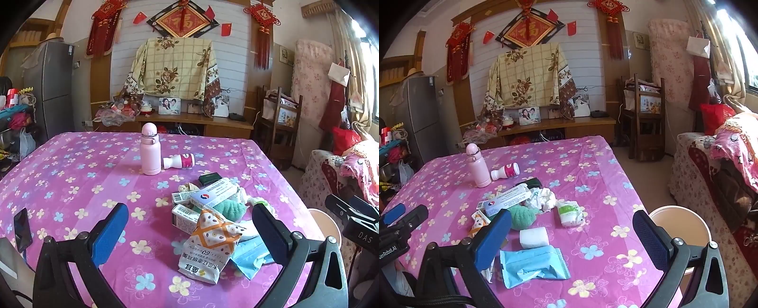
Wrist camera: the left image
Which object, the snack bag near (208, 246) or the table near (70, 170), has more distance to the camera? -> table
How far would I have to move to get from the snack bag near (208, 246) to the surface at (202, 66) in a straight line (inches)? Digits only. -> 64.7
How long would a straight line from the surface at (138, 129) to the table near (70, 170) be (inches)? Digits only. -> 42.3
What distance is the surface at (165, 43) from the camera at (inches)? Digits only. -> 47.1
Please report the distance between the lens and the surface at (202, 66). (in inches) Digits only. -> 52.6
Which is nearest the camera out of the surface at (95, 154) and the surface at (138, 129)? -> surface at (95, 154)
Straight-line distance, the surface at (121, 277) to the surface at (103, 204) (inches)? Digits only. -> 8.3
